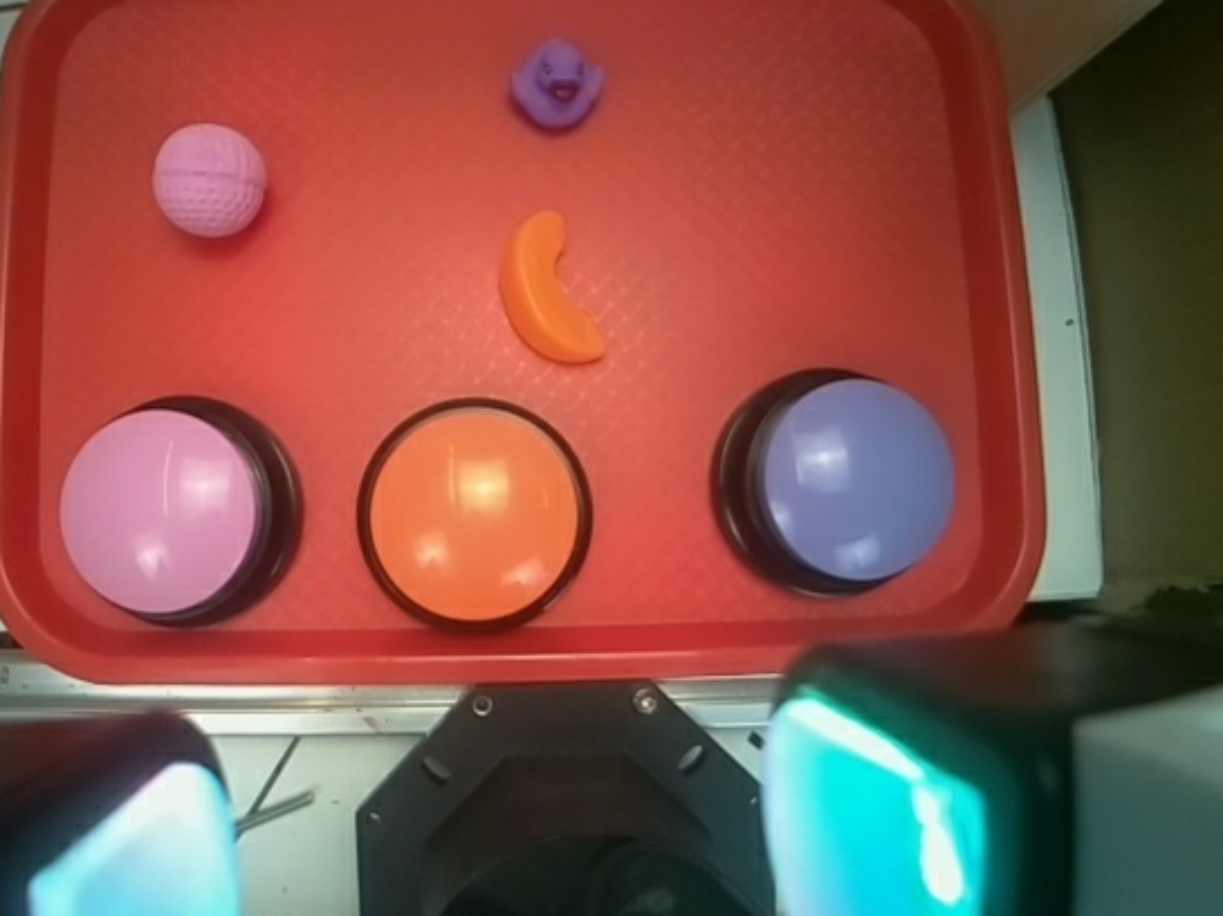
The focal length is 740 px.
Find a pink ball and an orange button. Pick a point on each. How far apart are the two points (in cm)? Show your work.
Pink ball: at (209, 180), depth: about 25.9 cm
Orange button: at (472, 513), depth: about 24.8 cm
Difference in the image plane: about 15.1 cm
Depth difference = 25.9 - 24.8 = 1.1 cm
Distance = sqrt(difference in the image plane^2 + depth difference^2) = sqrt(15.1^2 + 1.1^2) = 15.1 cm
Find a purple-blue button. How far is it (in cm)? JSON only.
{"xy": [847, 481], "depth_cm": 25.5}
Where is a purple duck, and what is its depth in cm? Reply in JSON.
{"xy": [559, 84], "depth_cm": 27.5}
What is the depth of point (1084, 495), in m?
0.30
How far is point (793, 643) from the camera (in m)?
0.28
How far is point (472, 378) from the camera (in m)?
0.29
